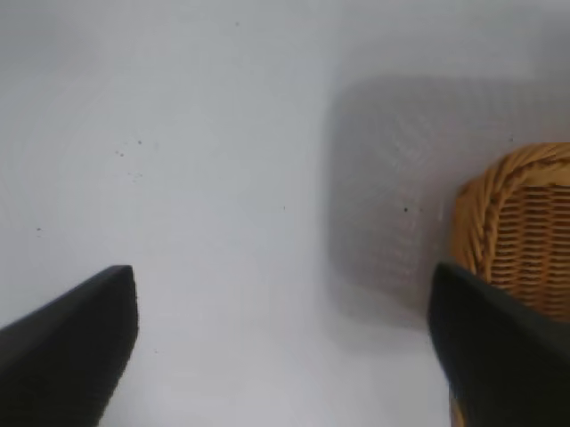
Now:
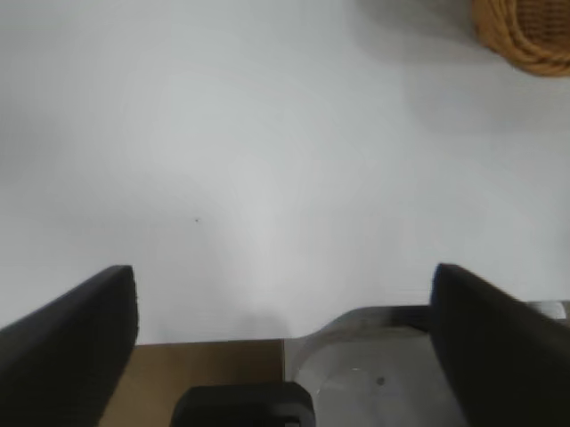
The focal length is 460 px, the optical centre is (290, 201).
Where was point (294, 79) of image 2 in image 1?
[266, 383]
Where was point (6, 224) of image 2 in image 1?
out of view
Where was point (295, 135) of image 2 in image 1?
out of view
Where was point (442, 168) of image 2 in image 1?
out of view
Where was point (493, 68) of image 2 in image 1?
hidden
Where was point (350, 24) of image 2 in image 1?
[326, 331]
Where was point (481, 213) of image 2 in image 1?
out of view
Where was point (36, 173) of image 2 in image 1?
out of view
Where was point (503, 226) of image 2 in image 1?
out of view
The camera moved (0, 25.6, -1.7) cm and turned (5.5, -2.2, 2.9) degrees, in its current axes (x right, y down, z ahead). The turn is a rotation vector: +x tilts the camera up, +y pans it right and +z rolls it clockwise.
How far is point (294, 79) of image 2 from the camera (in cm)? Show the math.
In image 1: (266, 383)
Lens distortion: small
With the camera's turn undone = (266, 383) rotated by (-5.5, 2.2, -2.9) degrees = (294, 437)
Disparity in y = 437 − 79 = 358 px
Pixels from centre = 437 − 201 = 236 px
Depth = (focal length × move down − pixels from centre × move ahead) / disparity = (460 × 25.6 − 236 × (-1.7)) / 358 = (11776 − (-401.2)) / 358 = 12177.2 / 358 = 34.0 cm
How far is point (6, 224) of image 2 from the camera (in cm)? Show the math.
In image 1: out of view, so can't triangulate
Depth by eye ≈ 33.1 cm
